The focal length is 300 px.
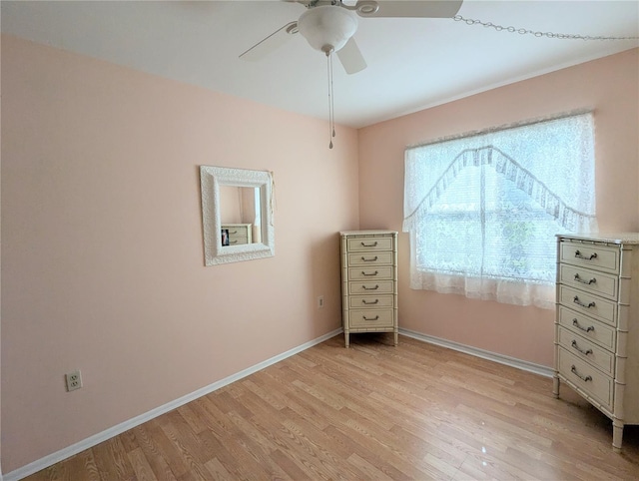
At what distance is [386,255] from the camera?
9.48ft

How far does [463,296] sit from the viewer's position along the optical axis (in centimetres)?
275

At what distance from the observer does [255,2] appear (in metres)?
1.38

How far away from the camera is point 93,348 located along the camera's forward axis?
1775mm

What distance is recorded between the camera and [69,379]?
1690mm

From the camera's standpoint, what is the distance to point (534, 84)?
2225 mm

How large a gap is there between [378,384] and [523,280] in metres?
1.39

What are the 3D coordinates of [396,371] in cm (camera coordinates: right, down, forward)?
(64, 108, 247)

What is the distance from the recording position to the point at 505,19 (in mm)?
1566

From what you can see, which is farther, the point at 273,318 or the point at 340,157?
the point at 340,157

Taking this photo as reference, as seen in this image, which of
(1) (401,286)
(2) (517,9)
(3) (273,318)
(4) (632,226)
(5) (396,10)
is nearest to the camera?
(5) (396,10)

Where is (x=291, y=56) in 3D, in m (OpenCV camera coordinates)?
(-0.17, -1.13, 1.84)

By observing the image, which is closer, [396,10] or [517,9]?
[396,10]

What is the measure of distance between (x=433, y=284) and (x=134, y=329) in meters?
2.50

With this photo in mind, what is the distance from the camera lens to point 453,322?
9.31 feet

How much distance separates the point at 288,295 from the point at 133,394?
4.45 ft

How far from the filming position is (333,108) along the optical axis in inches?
109

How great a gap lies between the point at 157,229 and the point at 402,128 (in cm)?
242

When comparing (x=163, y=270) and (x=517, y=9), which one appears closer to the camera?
(x=517, y=9)

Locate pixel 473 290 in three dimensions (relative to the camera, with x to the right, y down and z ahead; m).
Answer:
(1.35, 0.44, 2.62)

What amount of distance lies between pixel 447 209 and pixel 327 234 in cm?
119

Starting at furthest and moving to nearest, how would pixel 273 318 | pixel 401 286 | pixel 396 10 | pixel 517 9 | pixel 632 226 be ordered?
pixel 401 286 → pixel 273 318 → pixel 632 226 → pixel 517 9 → pixel 396 10

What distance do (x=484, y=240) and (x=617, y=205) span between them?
826 mm
